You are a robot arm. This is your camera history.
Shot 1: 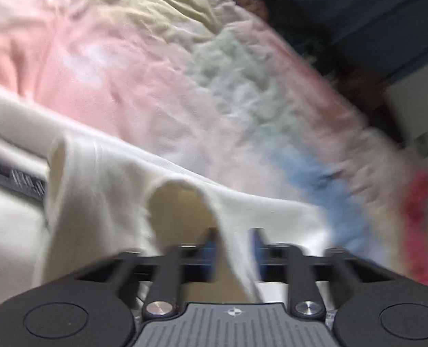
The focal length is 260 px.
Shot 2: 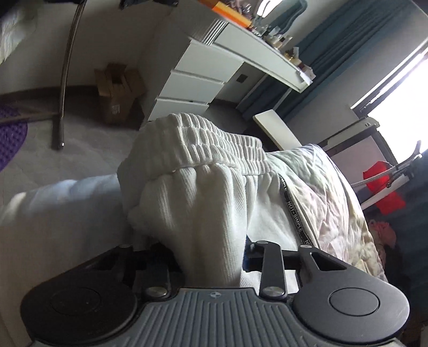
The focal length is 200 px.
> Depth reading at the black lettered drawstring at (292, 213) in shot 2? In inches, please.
9.4 in
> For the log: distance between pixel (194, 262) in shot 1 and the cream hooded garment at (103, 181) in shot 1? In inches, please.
2.7 in
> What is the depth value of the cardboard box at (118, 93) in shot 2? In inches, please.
34.0 in
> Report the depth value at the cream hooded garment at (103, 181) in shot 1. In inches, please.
5.0 in
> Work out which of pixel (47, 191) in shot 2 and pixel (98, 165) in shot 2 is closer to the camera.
Pixel (47, 191) in shot 2
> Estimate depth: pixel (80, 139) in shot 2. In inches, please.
32.8 in
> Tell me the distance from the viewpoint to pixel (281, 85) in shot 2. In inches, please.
61.8 in
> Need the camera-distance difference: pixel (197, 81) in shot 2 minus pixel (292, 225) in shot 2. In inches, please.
27.5 in
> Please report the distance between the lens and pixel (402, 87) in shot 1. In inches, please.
62.6 in
